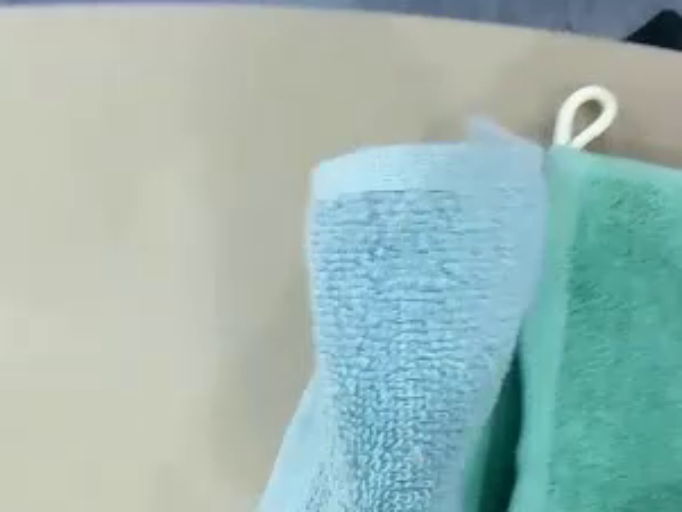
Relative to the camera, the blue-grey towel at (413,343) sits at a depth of 0.130m.
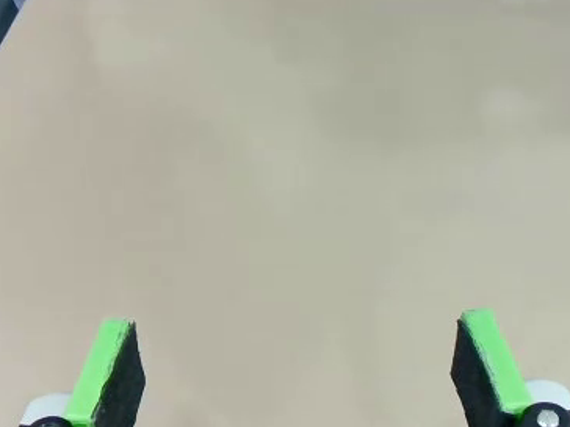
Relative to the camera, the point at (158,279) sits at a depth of 0.370m.
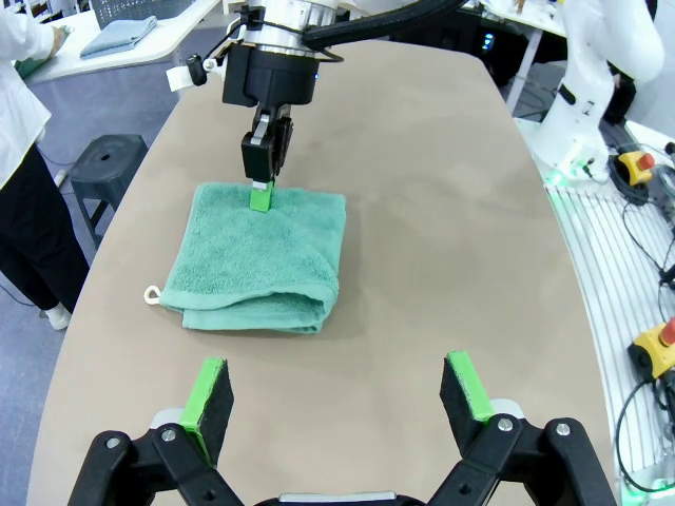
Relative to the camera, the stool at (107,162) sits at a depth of 1.170m.
